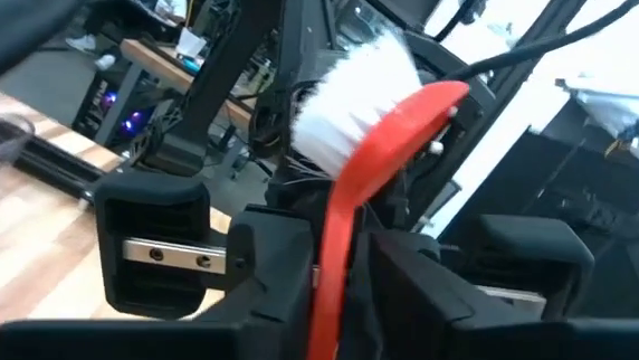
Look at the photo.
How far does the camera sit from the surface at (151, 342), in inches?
around 1.4 in

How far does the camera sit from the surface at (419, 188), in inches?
around 21.6 in

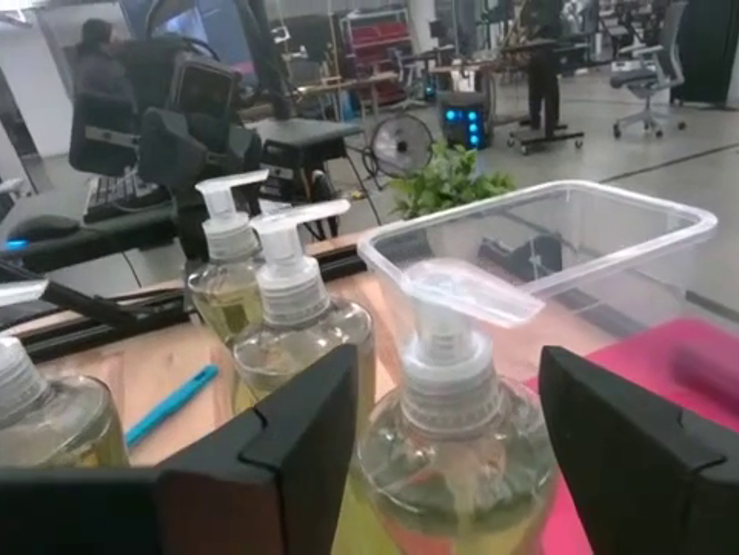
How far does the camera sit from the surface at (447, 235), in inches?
around 18.7 in

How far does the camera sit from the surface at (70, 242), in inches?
around 35.9 in

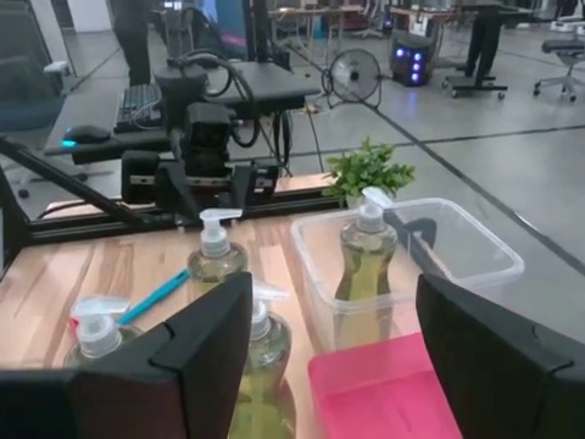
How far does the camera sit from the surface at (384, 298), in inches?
around 16.7 in

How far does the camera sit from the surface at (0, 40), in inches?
around 97.1 in

